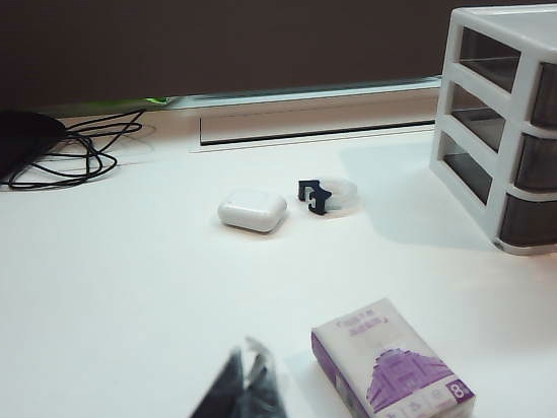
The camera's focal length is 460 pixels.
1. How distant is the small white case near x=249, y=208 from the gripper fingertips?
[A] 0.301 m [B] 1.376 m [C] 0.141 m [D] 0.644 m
[A]
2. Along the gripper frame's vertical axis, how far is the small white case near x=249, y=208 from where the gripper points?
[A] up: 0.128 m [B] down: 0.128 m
[B]
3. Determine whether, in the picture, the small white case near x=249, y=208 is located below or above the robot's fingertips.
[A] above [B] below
[A]
